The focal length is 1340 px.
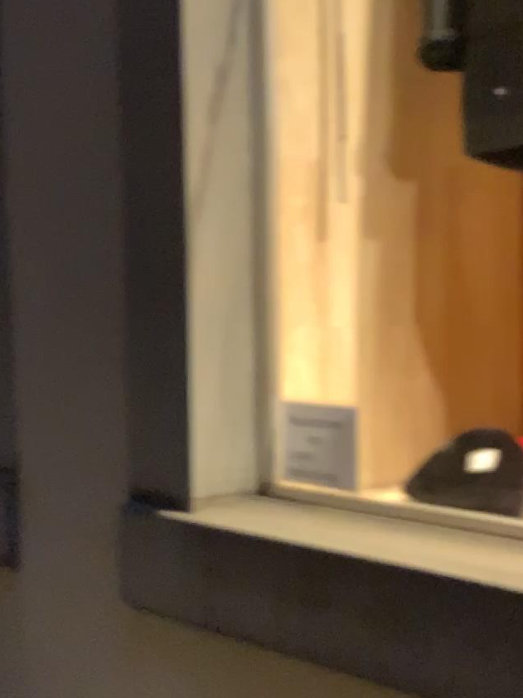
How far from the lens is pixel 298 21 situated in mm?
2293

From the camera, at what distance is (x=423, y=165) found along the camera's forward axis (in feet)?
8.51

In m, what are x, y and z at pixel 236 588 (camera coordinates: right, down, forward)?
(-0.04, 0.37, 2.08)

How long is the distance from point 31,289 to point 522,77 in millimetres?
976

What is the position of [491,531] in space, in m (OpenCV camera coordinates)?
(0.32, 0.25, 1.83)

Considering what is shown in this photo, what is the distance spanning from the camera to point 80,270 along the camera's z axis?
7.93 ft

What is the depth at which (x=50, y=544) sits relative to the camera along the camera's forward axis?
254 centimetres

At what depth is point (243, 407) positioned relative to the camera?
2.25m

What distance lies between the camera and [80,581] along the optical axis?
248 centimetres

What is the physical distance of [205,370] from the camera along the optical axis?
2.19m

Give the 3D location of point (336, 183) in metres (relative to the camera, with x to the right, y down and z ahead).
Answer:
(0.14, -0.30, 2.44)

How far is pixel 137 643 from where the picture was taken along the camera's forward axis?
2342 millimetres

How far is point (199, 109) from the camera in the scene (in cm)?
213
